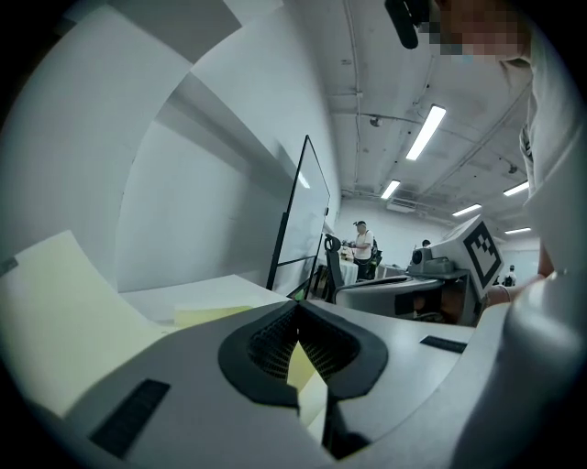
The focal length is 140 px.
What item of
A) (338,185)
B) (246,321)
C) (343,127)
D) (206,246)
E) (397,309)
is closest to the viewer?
(246,321)

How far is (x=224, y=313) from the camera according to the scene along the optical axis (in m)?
0.278

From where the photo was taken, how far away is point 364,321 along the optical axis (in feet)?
0.209

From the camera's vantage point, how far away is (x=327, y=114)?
5.431 feet

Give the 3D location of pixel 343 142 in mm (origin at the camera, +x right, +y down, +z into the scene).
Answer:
(995, -1850, 2447)

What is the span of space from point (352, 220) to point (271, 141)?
4461mm

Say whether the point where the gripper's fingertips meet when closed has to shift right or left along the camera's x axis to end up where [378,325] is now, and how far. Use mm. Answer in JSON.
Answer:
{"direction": "right", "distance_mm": 35}

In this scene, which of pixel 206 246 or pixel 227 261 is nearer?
pixel 206 246

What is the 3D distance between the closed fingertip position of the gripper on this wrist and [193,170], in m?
0.685

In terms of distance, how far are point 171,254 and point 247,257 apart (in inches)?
21.84

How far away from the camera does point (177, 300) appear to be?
308mm

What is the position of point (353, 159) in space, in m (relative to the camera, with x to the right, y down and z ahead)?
(1.405, -1.747, 2.938)

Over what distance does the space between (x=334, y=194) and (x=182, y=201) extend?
3.387 metres

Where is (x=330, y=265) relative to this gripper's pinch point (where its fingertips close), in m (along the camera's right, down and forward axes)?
(0.282, 0.210, 0.970)

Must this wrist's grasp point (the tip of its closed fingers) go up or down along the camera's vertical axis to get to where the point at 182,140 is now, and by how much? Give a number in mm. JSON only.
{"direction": "up", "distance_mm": 433}

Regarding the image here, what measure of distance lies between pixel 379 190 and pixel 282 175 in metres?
4.220

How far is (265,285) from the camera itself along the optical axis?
134.4 centimetres

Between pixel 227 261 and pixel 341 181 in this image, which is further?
pixel 341 181

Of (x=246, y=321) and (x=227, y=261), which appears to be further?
(x=227, y=261)

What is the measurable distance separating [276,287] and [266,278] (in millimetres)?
285

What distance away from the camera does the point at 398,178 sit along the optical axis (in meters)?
3.218

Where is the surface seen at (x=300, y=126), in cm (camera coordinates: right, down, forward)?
(4.9, -91.5, 102.1)

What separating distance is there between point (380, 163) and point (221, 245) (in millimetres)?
3810

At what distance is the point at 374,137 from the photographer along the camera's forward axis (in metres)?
2.186

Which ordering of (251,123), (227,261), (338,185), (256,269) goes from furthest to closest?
1. (338,185)
2. (256,269)
3. (227,261)
4. (251,123)

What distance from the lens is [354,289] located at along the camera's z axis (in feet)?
0.415

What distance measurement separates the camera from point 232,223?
0.802m
